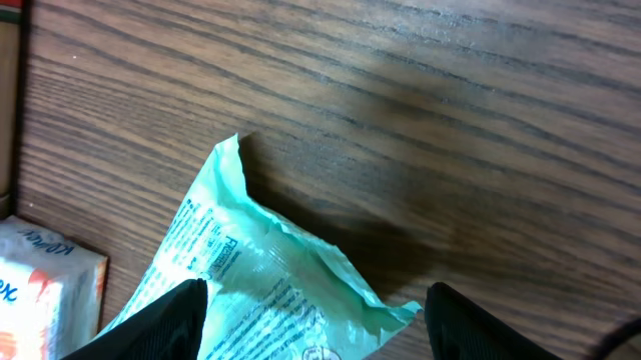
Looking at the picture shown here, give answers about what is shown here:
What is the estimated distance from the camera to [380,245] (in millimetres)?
112

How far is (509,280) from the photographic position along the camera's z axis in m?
0.10

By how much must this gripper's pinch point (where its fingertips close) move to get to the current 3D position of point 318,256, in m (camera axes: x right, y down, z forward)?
(0.001, -0.011, 0.005)

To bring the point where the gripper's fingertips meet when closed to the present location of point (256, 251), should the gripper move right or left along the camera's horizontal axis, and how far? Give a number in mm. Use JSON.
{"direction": "left", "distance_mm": 18}

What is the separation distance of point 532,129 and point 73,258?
0.17 m

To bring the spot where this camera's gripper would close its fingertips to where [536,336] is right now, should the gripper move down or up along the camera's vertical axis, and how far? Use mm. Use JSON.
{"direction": "down", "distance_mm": 18}

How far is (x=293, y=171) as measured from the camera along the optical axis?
113 mm

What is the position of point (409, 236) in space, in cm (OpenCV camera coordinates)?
(3.1, 1.9, 10.9)

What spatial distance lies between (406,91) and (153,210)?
0.11 m

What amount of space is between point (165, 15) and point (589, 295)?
6.53 inches

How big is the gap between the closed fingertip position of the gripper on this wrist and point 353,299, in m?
0.01

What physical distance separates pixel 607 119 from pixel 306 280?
0.314 ft

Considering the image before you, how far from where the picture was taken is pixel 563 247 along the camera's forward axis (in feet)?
0.32

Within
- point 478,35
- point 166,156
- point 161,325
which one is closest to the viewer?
point 161,325

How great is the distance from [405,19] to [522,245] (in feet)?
0.26

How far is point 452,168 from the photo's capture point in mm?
101

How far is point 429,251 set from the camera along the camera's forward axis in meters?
0.11

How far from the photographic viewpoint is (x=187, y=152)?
0.397 ft

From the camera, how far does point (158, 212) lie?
130 millimetres

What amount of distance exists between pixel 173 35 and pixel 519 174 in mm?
122

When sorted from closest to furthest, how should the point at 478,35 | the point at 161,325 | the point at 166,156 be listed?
the point at 161,325 < the point at 478,35 < the point at 166,156

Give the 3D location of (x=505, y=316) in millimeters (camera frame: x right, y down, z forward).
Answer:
(63, 46, 107)

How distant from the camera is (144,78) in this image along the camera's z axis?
0.12 m

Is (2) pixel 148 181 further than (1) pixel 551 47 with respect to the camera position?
Yes

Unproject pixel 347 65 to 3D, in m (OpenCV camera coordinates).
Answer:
(0.009, -0.035, 0.101)

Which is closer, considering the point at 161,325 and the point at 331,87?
the point at 161,325

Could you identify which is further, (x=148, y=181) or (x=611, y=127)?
(x=148, y=181)
